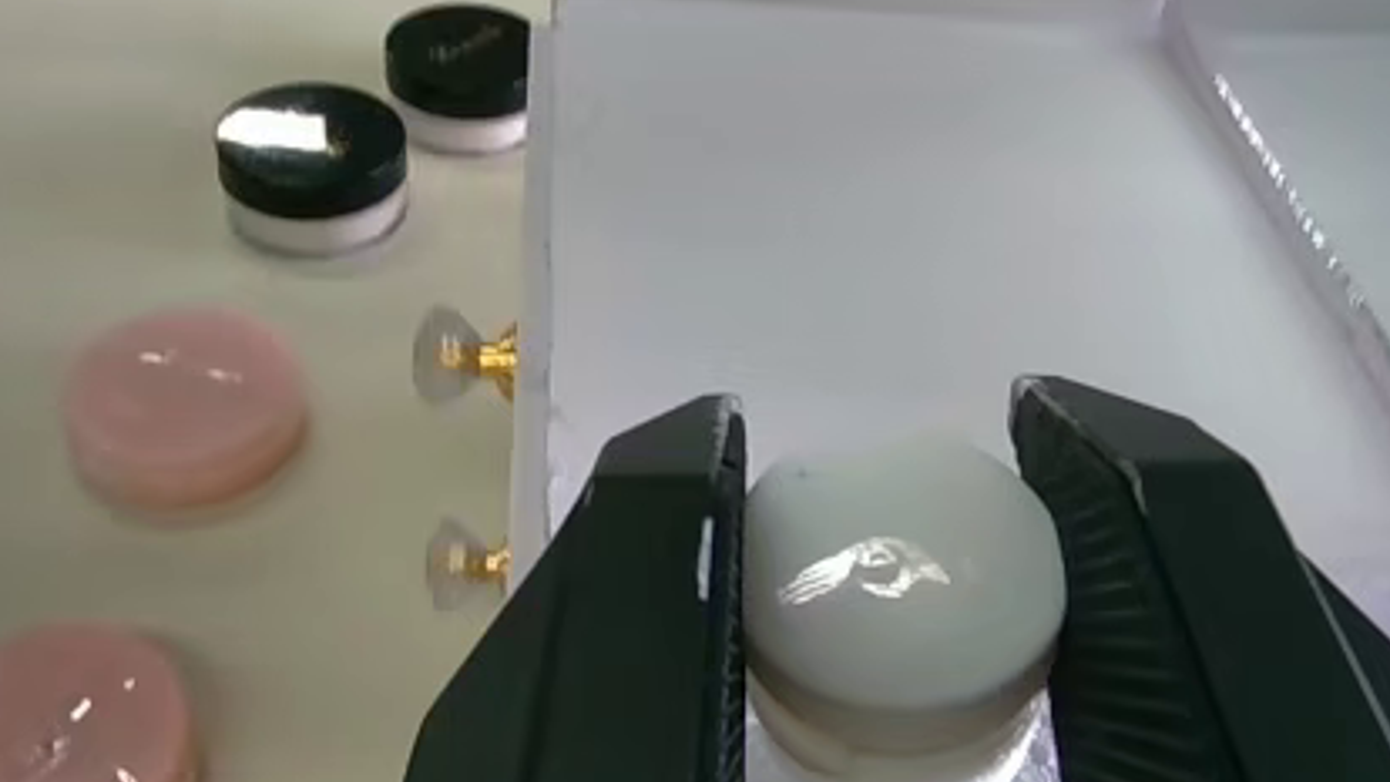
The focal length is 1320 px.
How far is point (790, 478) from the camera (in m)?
0.091
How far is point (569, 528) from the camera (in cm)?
7.7
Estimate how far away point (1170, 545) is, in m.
0.072
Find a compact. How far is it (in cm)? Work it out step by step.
Pixel: (310, 156)
Opposite edges: (219, 169), (407, 169)
Size in the image = 407 − 219 = 188 px
Physical size ≈ 5.0 cm
Depth = focal length × physical size / size in the image = 1320 × 5.0 / 188 = 35.1 cm
